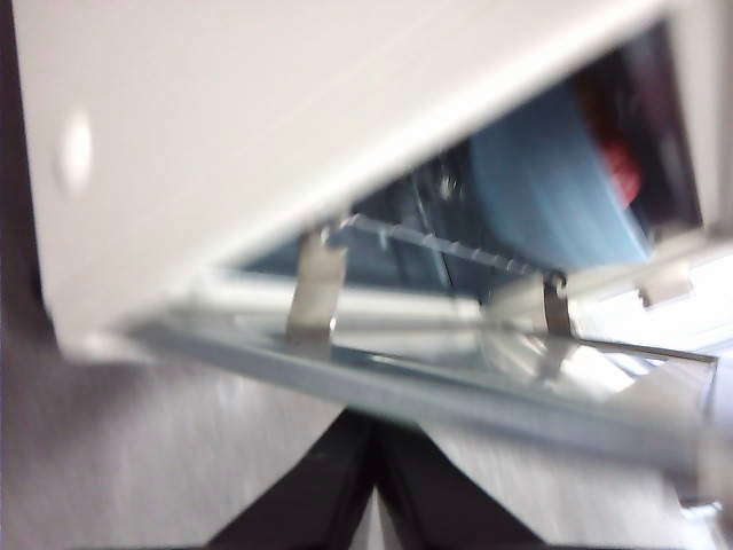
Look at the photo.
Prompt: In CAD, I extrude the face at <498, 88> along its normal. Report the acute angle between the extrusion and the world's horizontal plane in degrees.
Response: 8 deg

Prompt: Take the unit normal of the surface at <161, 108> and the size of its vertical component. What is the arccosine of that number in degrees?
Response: 87 deg

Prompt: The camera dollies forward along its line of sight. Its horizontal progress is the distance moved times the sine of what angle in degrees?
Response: 59 deg

